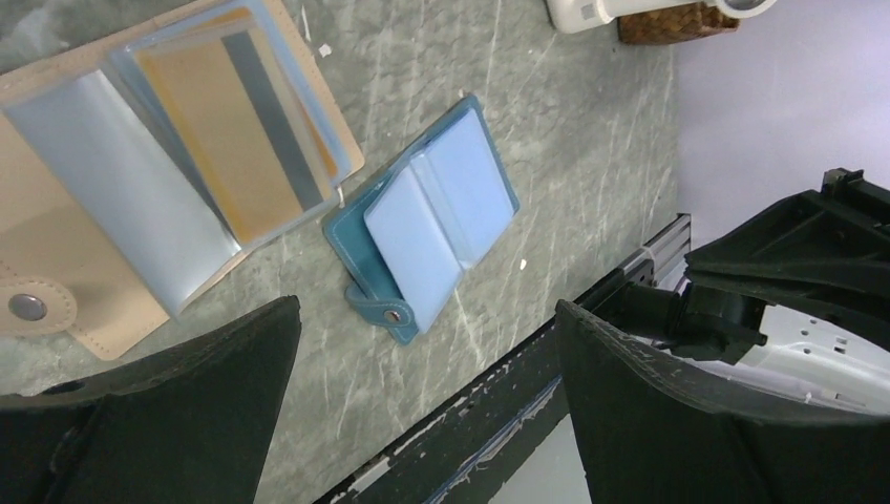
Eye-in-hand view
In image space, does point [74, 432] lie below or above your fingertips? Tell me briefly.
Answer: In the picture, point [74, 432] is below the fingertips.
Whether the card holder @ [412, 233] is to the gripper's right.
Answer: No
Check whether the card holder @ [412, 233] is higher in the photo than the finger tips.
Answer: Yes.
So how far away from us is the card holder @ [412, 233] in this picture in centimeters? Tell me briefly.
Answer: Measured from the camera, the card holder @ [412, 233] is 28.7 cm away.
